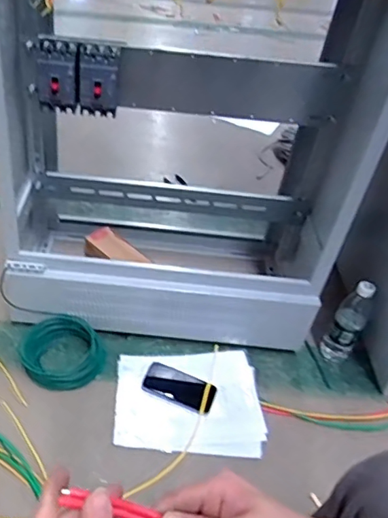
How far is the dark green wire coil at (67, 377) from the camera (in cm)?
111.8
